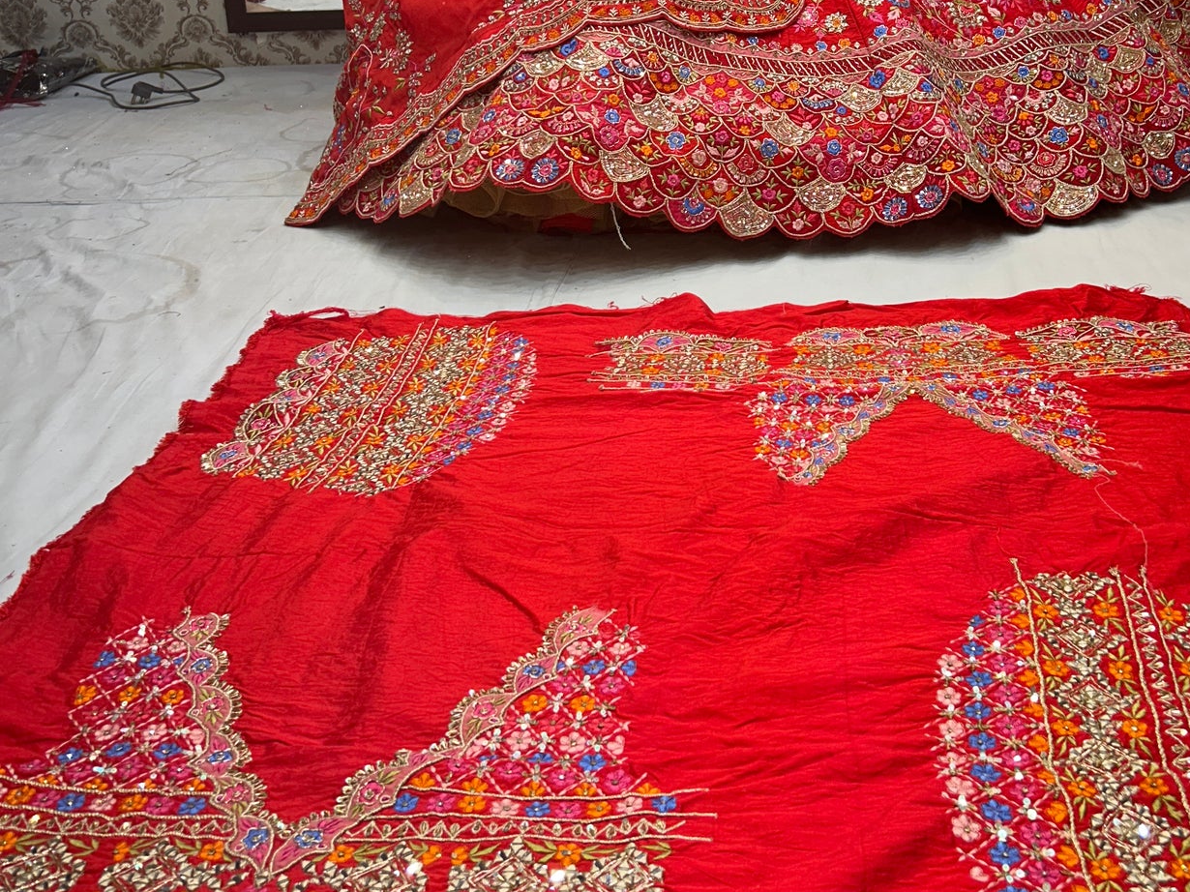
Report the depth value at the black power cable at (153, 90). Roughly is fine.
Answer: 3.79 m
